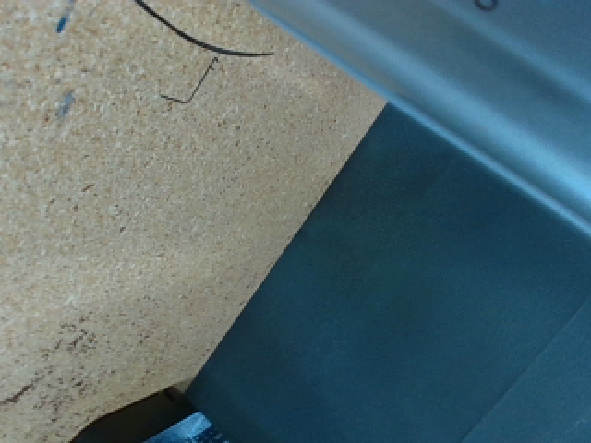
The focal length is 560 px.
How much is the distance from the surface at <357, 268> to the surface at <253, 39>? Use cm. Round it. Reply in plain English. 24 cm
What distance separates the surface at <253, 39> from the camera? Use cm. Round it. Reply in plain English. About 24 cm from the camera.
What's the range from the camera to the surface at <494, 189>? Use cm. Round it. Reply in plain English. Around 41 cm.
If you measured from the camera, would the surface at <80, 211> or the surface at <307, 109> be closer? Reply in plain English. The nearer one is the surface at <80, 211>.
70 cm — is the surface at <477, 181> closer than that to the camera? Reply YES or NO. YES
